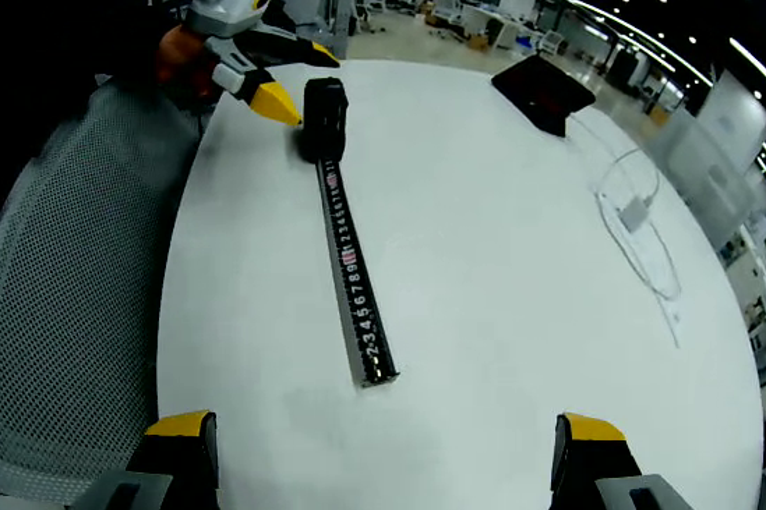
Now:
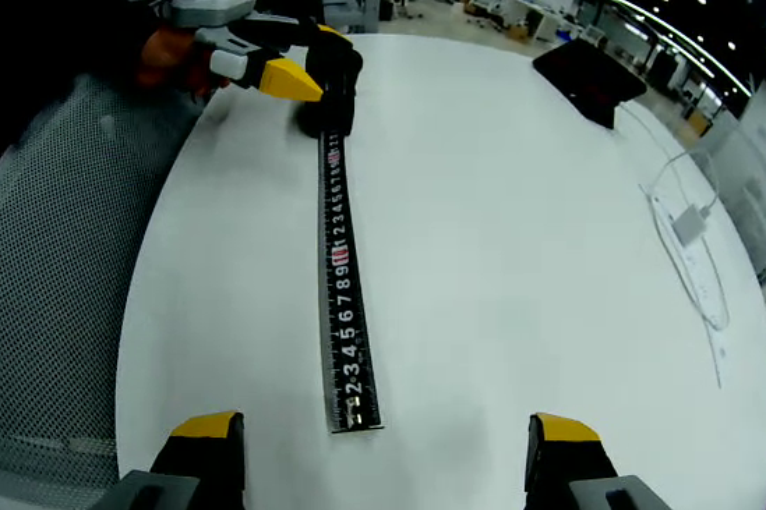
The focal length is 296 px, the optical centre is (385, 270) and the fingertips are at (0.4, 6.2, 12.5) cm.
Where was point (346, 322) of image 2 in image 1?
[361, 304]
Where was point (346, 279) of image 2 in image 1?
[356, 274]
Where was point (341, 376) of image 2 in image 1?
[362, 344]
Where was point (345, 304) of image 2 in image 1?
[358, 292]
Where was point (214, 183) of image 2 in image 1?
[223, 201]
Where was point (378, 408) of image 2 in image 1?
[393, 364]
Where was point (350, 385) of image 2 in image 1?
[370, 349]
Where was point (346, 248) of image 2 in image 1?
[353, 251]
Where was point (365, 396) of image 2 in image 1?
[382, 356]
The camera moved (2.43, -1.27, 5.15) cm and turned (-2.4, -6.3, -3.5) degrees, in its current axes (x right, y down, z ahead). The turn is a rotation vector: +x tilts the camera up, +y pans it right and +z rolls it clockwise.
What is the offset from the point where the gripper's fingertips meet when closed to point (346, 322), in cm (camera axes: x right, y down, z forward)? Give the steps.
Same point in image 1: (361, 304)
Lens distortion: small
Corrected for the turn = (361, 304) rotated by (2.4, 6.3, 3.5) degrees = (392, 291)
Parallax in x = 392 − 346 = 46 px
Pixels from centre = 392 − 385 = 7 px
Depth = (focal length × move right − pixels from centre × move ahead) ÷ parallax = (296 × 2.43 − 7 × 5.15) ÷ 46 = (719.28 − 36.05) ÷ 46 = 683.23 ÷ 46 = 14.9 cm
Right of the camera = (x − centre x) × depth ÷ focal length = (346 − 385) × 14.9 ÷ 296 = -2.0 cm
Down from the camera = (y − centre y) × depth ÷ focal length = (322 − 270) × 14.9 ÷ 296 = 2.6 cm
Offset = (right, down, depth) − fingertips = (-2.0, 2.6, 14.9) − (0.4, 6.2, 12.5) = (-2.4, -3.6, 2.4) cm
If I closed now, would that point be between the fingertips? no
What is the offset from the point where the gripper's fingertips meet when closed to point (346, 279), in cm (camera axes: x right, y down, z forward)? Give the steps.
Same point in image 1: (356, 274)
Lens distortion: small
Corrected for the turn = (356, 274) rotated by (2.4, 6.3, 3.5) degrees = (389, 261)
Parallax in x = 389 − 346 = 43 px
Pixels from centre = 389 − 385 = 4 px
Depth = (focal length × move right − pixels from centre × move ahead) ÷ parallax = (296 × 2.43 − 4 × 5.15) ÷ 43 = (719.28 − 20.6) ÷ 43 = 698.68 ÷ 43 = 16.2 cm
Right of the camera = (x − centre x) × depth ÷ focal length = (346 − 385) × 16.2 ÷ 296 = -2.1 cm
Down from the camera = (y − centre y) × depth ÷ focal length = (279 − 270) × 16.2 ÷ 296 = 0.5 cm
Offset = (right, down, depth) − fingertips = (-2.1, 0.5, 16.2) − (0.4, 6.2, 12.5) = (-2.5, -5.7, 3.7) cm
If I closed now, would that point be between the fingertips? no
